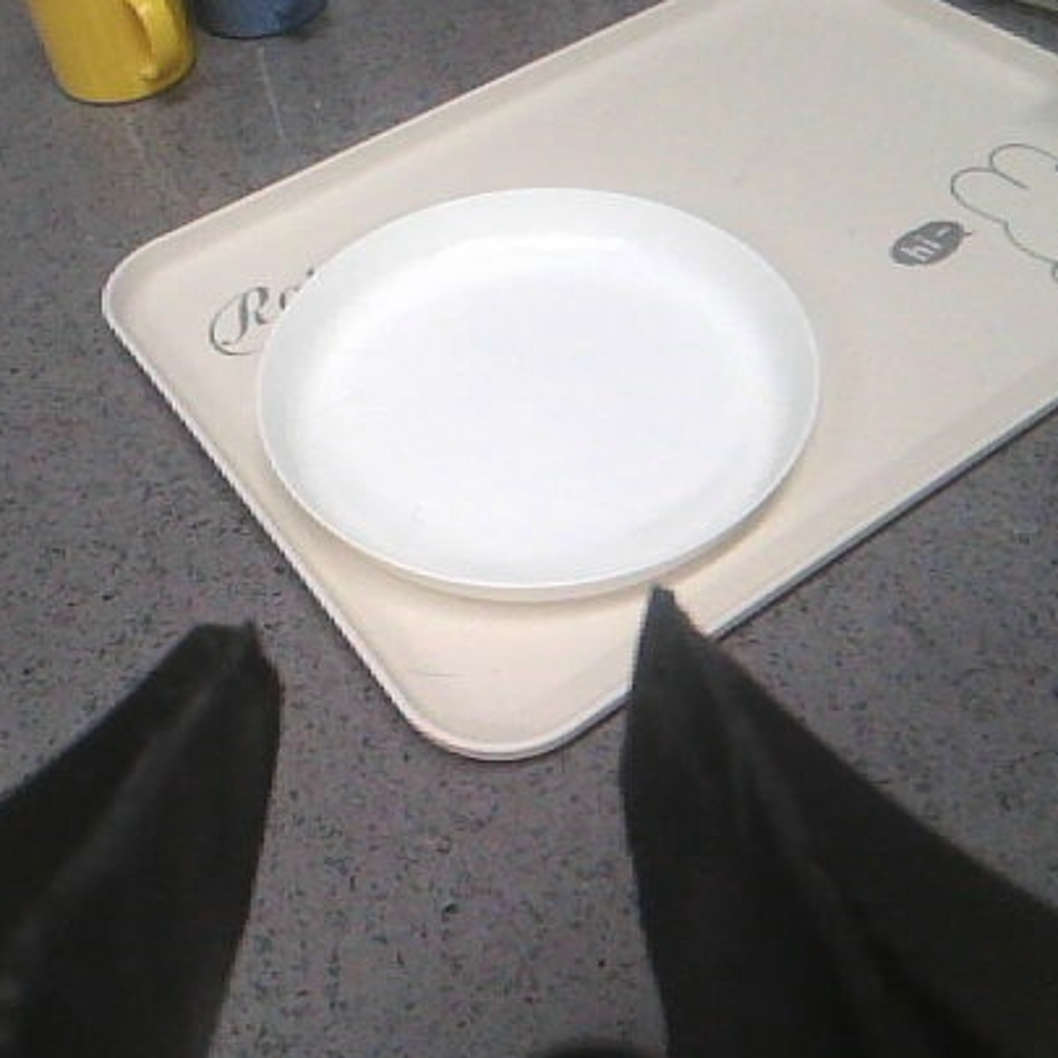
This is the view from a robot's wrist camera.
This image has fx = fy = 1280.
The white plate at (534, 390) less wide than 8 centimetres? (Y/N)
N
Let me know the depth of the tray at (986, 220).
Around 47.5 centimetres
